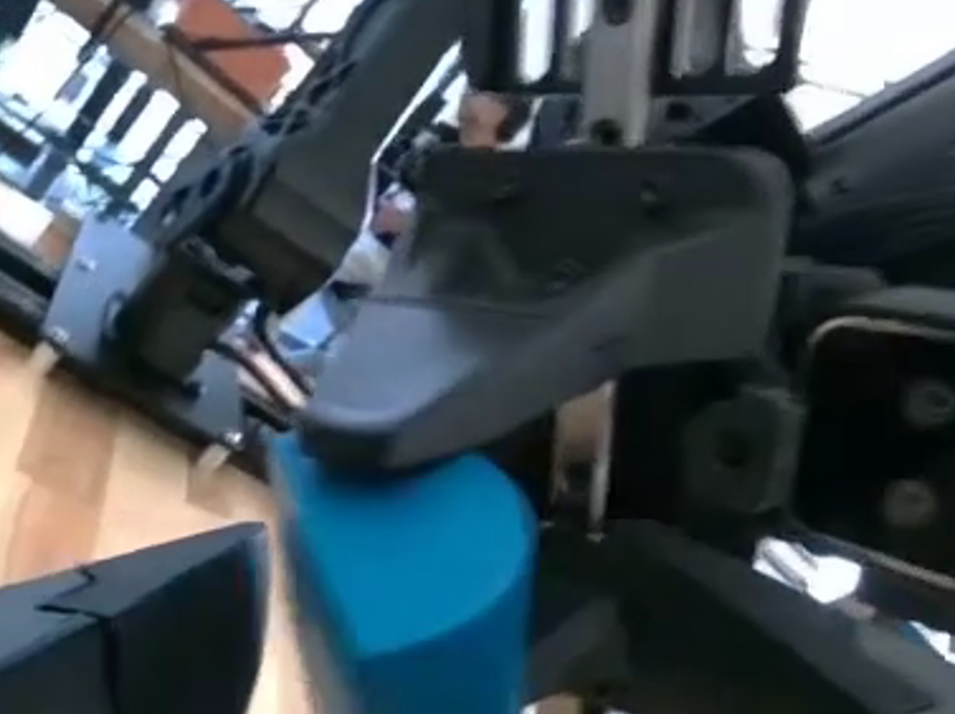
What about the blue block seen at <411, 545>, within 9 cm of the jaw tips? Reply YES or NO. YES
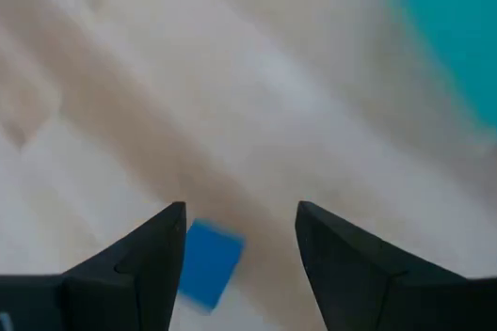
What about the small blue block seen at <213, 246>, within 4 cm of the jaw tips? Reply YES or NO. NO
